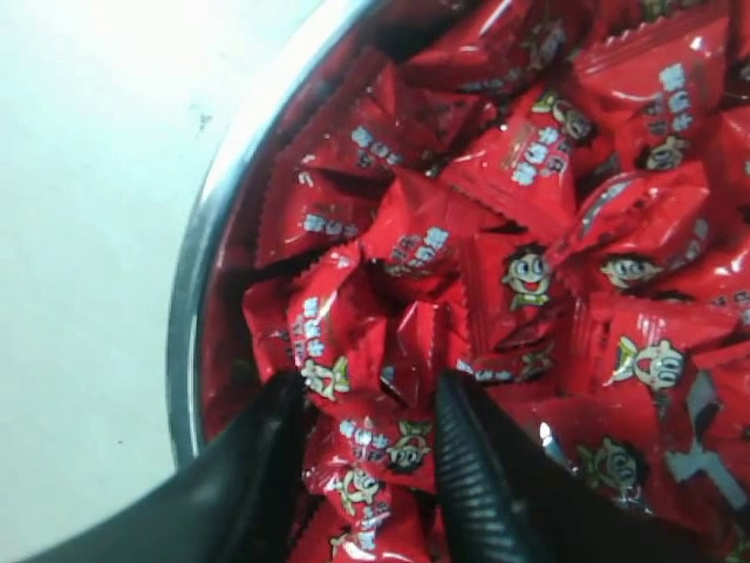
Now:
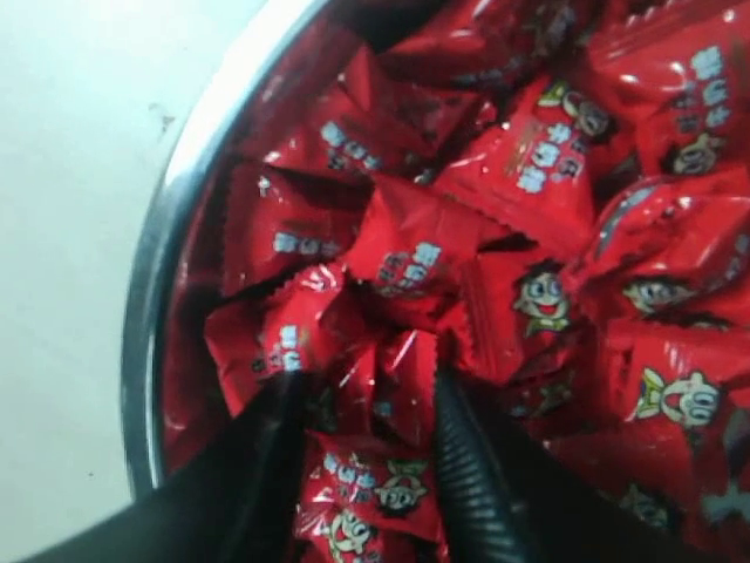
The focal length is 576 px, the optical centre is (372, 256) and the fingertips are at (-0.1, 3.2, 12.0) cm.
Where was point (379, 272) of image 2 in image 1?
[392, 252]
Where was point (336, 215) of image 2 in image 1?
[357, 201]
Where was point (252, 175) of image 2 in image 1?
[289, 168]
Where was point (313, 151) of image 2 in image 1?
[344, 152]
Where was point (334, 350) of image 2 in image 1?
[349, 319]
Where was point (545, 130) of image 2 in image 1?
[536, 132]
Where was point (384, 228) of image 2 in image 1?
[400, 214]
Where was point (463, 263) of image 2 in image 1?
[462, 243]
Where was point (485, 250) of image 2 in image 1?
[481, 232]
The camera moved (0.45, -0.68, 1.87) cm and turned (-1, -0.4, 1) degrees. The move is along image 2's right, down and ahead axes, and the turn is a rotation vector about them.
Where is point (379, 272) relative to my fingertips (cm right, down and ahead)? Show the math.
Same point in image 1: (392, 252)
Lens distortion: small
Corrected for the turn = (392, 252) rotated by (1, 0.4, -1) degrees = (396, 242)
Parallax in y = 242 - 272 = -30 px
Pixels from centre = 242 - 256 = -14 px
Depth = (focal length · move down - pixels from centre · move ahead) / parallax = (576 · (-0.68) - (-14) · 1.87) / (-30) = (-391.68 - (-26.18)) / (-30) = -365.5 / (-30) = 12.2 cm
Right of the camera = (x - centre x) · depth / focal length = (379 - 372) · 12.2 / 576 = 0.1 cm
Down from the camera = (y - centre y) · depth / focal length = (272 - 256) · 12.2 / 576 = 0.3 cm
Offset = (right, down, depth) - fingertips = (0.1, 0.3, 12.2) - (-0.1, 3.2, 12.0) = (0.2, -2.9, 0.2) cm
Between the fingers? no
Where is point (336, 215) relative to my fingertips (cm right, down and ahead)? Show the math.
Same point in image 1: (357, 201)
Lens distortion: small
Corrected for the turn = (357, 201) rotated by (1, 0.4, -1) degrees = (360, 191)
Parallax in x = 360 - 336 = 24 px
Pixels from centre = 360 - 372 = -12 px
Depth = (focal length · move right - pixels from centre · move ahead) / parallax = (576 · 0.45 - (-12) · 1.87) / 24 = (259.2 - (-22.44)) / 24 = 281.64 / 24 = 11.7 cm
Right of the camera = (x - centre x) · depth / focal length = (336 - 372) · 11.7 / 576 = -0.7 cm
Down from the camera = (y - centre y) · depth / focal length = (215 - 256) · 11.7 / 576 = -0.8 cm
Offset = (right, down, depth) - fingertips = (-0.7, -0.8, 11.7) - (-0.1, 3.2, 12.0) = (-0.6, -4.0, -0.3) cm
Between the fingers? no
